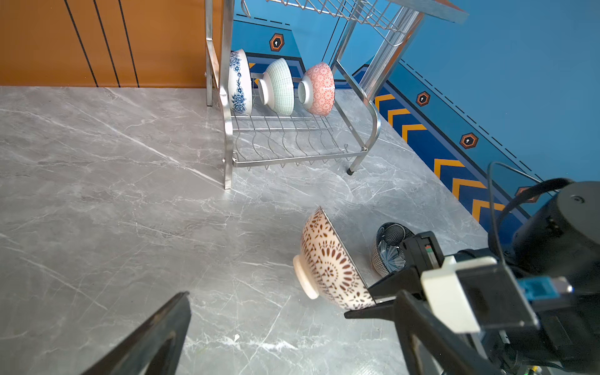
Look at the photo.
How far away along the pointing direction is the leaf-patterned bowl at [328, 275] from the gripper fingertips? 8.0 centimetres.
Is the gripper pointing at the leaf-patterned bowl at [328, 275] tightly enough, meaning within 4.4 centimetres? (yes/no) No.
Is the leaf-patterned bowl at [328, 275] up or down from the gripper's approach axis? Down.
